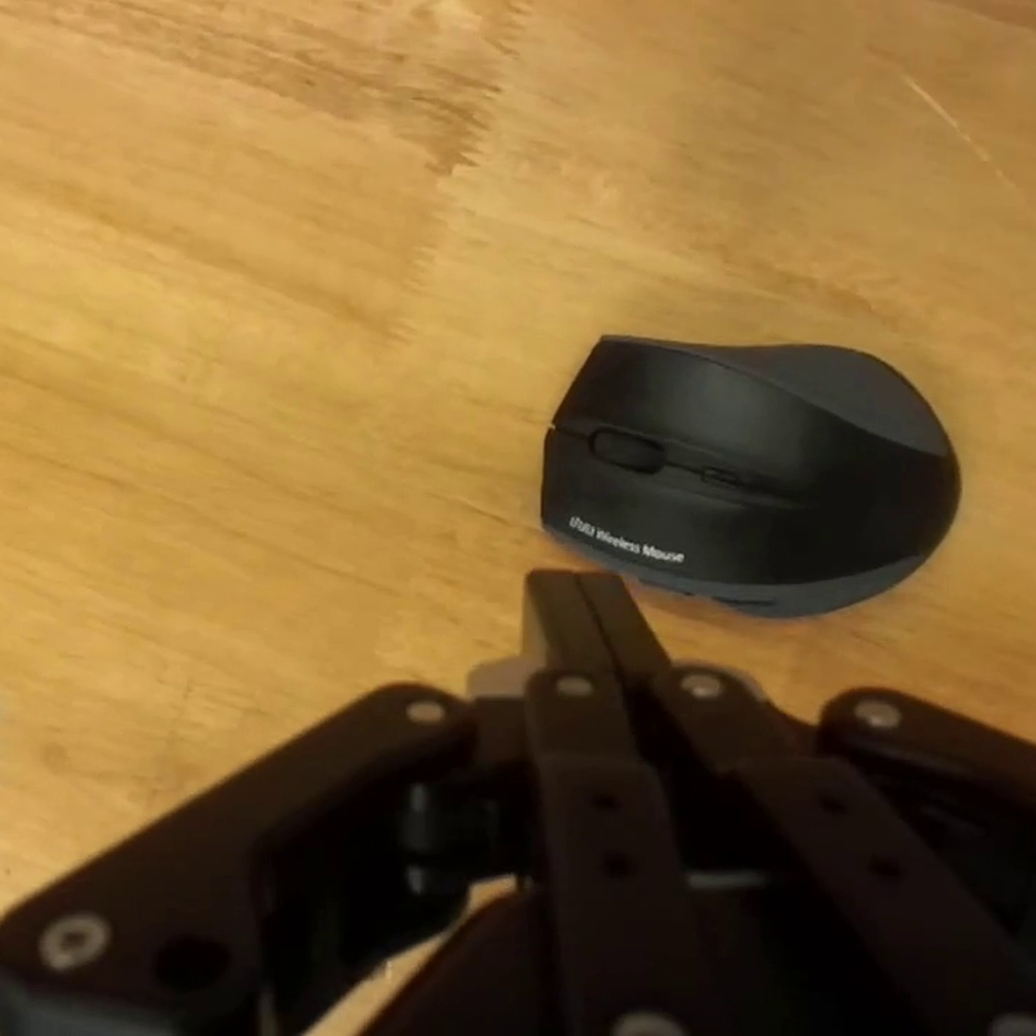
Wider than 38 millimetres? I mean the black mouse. yes
